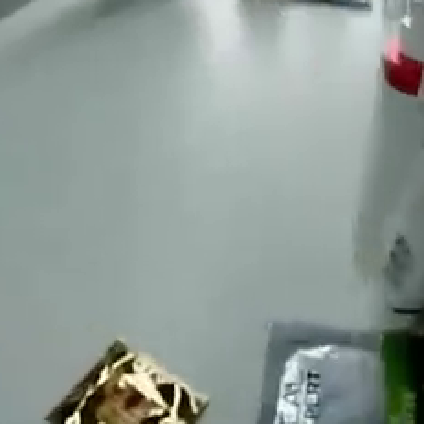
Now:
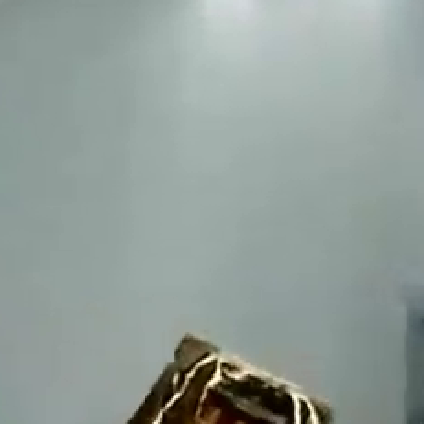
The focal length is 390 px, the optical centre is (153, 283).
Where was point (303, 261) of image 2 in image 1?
[202, 296]
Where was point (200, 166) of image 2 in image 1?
[145, 223]
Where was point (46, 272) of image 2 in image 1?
[29, 292]
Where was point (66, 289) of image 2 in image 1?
[41, 305]
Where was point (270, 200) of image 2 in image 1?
[189, 251]
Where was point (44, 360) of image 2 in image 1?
[20, 352]
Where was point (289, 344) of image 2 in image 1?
[180, 351]
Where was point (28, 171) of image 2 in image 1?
[25, 216]
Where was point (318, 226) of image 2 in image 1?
[219, 271]
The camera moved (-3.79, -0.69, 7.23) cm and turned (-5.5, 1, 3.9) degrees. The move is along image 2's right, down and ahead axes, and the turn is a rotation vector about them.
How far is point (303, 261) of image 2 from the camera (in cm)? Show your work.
Match in image 1: (202, 296)
Lens distortion: too large to triangulate
Depth ≈ 15.4 cm
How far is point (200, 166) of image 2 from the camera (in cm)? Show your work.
Match in image 1: (145, 223)
Lens distortion: too large to triangulate
Depth ≈ 19.3 cm
